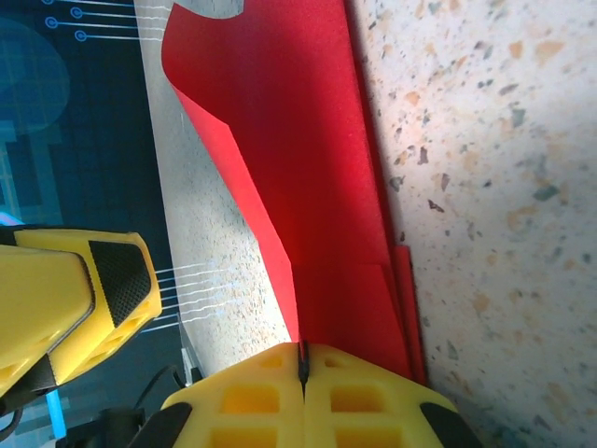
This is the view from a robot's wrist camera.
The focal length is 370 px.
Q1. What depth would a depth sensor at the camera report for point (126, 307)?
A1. Approx. 0.110 m.

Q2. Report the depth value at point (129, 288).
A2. Approx. 0.109 m.

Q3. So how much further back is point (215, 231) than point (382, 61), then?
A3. Approx. 0.189 m.

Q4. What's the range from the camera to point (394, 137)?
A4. Approx. 0.078 m.

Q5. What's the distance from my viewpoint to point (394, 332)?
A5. Approx. 0.082 m.

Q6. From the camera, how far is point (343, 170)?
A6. Approx. 0.089 m.

